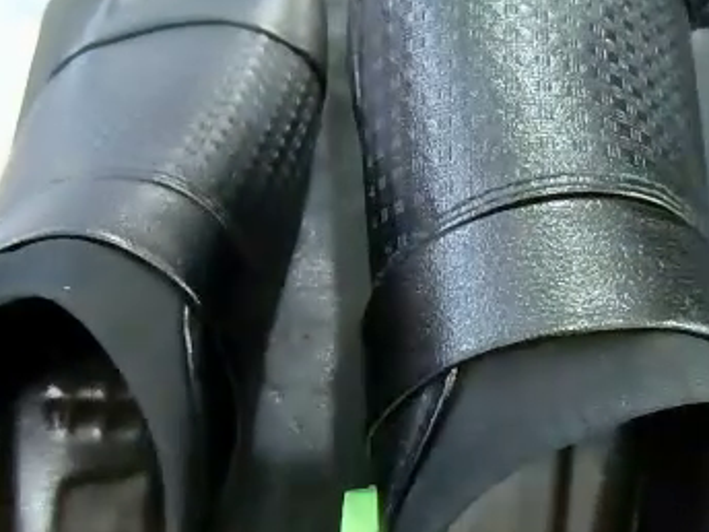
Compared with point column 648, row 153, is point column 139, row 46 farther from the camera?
yep
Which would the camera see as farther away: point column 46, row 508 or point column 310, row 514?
point column 310, row 514
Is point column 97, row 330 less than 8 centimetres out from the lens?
nope
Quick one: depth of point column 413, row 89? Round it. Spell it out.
thirteen centimetres
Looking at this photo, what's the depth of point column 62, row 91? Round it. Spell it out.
twenty centimetres
